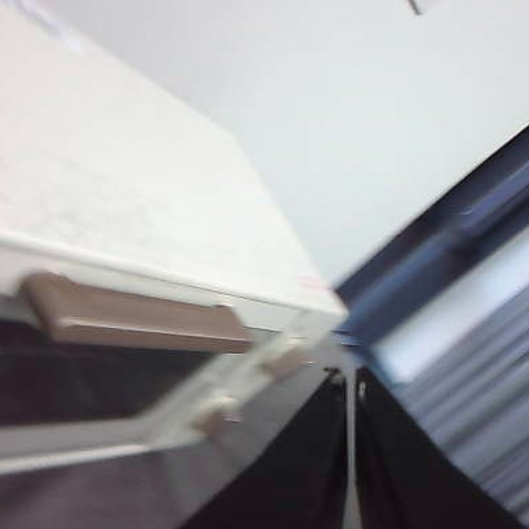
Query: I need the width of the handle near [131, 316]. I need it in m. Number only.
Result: 0.025
